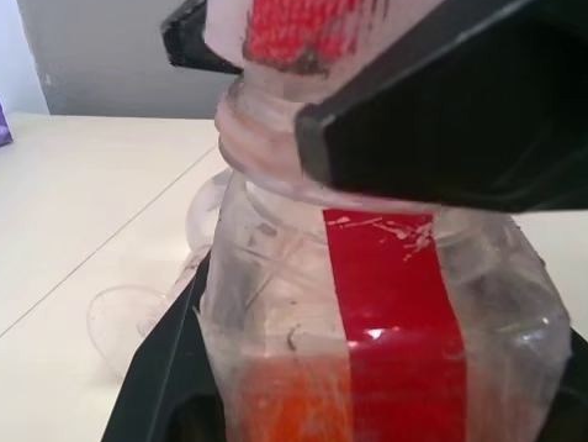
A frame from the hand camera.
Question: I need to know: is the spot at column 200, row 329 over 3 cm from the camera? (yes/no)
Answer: yes

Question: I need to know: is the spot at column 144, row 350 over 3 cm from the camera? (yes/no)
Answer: yes

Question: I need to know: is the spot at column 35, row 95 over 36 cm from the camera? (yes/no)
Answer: yes

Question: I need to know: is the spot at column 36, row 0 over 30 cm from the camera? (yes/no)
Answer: yes

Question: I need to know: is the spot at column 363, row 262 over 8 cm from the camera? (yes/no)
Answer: no

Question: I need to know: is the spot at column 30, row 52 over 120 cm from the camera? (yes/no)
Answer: no

